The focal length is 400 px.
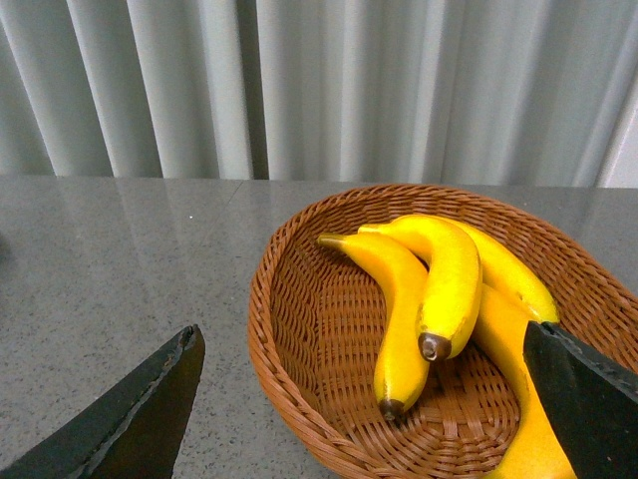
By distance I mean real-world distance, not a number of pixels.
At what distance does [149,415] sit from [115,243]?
438 mm

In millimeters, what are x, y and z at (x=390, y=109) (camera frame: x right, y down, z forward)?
(110, -211, 619)

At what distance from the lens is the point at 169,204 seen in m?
0.560

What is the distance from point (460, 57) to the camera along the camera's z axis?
573mm

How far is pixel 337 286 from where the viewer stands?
0.373 meters

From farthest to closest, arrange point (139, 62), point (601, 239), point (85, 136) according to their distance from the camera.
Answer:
1. point (85, 136)
2. point (139, 62)
3. point (601, 239)

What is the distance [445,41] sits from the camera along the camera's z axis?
54.4 cm

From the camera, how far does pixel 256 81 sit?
58.9 centimetres

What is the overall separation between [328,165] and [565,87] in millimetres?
373

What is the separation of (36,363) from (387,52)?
0.557 meters

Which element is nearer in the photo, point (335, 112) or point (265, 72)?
point (265, 72)

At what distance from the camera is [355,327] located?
0.327 m

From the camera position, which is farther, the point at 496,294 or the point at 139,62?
the point at 139,62

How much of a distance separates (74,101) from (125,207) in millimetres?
209

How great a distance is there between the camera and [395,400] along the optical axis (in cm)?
23.1

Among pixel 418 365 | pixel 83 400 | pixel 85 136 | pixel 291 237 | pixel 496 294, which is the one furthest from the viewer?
pixel 85 136

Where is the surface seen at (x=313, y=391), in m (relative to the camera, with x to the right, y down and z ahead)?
(-0.004, 0.098, 0.264)

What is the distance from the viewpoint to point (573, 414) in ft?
0.274

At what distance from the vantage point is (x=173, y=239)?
46.6 cm

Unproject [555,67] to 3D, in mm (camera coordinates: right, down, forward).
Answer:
(343, -257, 571)

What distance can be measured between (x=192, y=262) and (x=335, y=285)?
0.521 feet

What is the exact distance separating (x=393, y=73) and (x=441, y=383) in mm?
472
